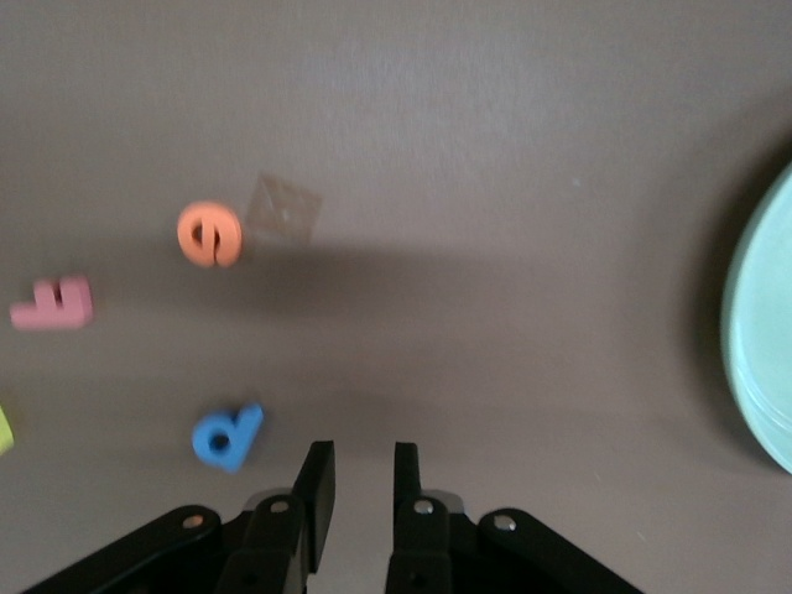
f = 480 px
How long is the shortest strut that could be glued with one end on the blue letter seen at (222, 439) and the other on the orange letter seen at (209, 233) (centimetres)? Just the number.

6.6

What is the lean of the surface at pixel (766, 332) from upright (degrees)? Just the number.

83

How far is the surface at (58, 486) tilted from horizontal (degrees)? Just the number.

0

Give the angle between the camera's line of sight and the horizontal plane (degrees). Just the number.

77

